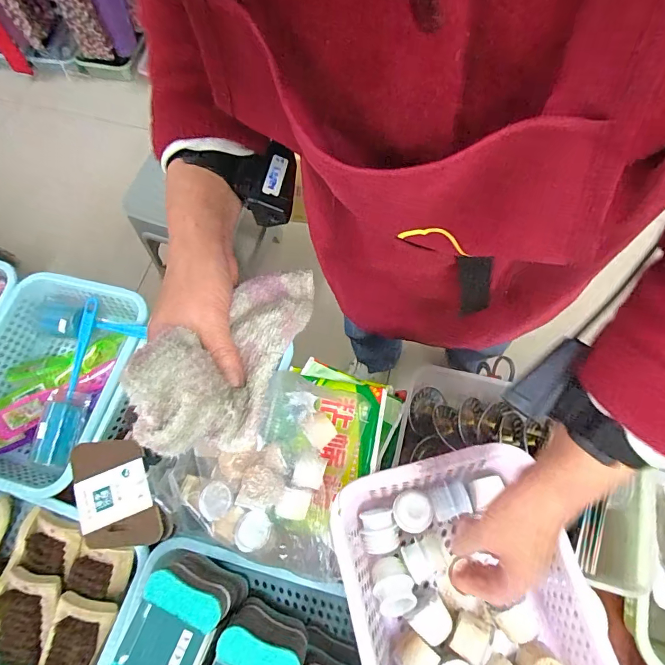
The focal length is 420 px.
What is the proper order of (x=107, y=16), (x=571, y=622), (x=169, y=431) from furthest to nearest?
(x=107, y=16), (x=571, y=622), (x=169, y=431)

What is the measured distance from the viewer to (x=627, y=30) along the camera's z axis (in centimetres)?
11.8

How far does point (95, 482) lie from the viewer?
1.577 feet

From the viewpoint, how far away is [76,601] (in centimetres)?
50.5

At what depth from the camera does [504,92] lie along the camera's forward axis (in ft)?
0.534

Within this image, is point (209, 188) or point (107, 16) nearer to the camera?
point (209, 188)

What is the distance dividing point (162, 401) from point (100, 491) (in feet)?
0.998

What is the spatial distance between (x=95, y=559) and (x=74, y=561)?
0.030 metres

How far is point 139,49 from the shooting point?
1.469 metres

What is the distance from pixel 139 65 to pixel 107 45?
153 mm

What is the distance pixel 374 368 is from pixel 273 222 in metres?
0.772

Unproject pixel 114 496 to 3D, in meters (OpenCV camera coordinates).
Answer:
(-0.248, 0.187, 0.476)

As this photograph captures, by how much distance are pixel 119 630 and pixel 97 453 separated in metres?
0.211

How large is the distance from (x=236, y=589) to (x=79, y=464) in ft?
0.759

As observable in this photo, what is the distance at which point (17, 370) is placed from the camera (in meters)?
0.657

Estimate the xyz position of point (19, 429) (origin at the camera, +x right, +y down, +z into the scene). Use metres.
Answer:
(-0.458, 0.142, 0.613)

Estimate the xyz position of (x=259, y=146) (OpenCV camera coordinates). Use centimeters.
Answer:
(-5.8, -14.7, 33.1)

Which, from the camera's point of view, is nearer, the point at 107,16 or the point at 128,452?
the point at 128,452

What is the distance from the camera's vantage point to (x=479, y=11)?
0.470 feet

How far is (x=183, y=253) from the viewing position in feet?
0.985

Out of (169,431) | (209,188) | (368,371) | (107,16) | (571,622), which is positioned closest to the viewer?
(169,431)

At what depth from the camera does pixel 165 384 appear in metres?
0.261

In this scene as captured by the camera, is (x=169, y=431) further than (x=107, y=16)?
No
